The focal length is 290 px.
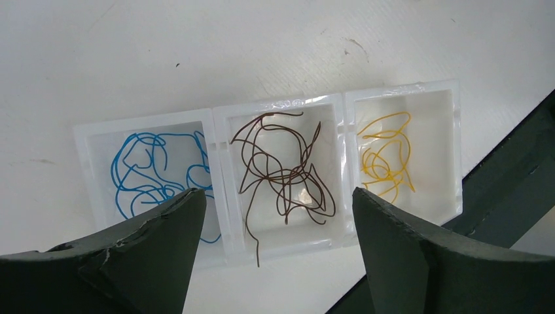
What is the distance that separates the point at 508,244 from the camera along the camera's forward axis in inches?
15.89

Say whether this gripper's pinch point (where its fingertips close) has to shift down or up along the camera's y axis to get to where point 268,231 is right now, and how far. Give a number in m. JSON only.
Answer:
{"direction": "down", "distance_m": 0.069}

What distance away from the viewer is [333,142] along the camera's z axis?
0.908ft

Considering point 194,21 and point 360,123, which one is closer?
point 194,21

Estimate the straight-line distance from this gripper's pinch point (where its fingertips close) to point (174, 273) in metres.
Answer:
0.063

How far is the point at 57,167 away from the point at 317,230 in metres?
0.311

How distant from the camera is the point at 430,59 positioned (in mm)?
346

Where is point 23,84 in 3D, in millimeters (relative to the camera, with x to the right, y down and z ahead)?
(-283, -84, 300)

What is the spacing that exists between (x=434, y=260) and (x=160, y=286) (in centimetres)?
8.5

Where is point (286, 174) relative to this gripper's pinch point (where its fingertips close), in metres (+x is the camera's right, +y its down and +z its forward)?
(0.006, -0.002, 0.193)

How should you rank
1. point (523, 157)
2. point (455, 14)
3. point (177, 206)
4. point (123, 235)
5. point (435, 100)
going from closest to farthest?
point (123, 235)
point (177, 206)
point (435, 100)
point (455, 14)
point (523, 157)

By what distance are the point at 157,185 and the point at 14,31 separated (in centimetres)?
22.0

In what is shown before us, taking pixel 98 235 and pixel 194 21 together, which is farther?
pixel 194 21

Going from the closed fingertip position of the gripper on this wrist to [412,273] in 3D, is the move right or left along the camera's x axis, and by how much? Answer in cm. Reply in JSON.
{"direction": "right", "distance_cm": 4.0}

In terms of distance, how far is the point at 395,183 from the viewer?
0.363m

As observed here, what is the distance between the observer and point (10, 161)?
0.310 m

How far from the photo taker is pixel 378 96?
0.870 ft

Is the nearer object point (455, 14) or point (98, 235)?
point (98, 235)

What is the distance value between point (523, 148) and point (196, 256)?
0.456 meters

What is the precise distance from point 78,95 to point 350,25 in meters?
0.321

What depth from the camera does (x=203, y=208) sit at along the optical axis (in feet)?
0.476

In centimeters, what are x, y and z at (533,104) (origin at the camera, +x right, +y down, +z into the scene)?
(34.0, -7.7, 37.2)

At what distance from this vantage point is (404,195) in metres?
0.367

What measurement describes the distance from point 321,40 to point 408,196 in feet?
0.747

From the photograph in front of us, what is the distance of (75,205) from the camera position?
1.068ft

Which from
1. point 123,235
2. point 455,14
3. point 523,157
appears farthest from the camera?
point 523,157

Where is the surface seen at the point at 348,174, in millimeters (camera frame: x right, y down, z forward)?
(64, 13, 273)
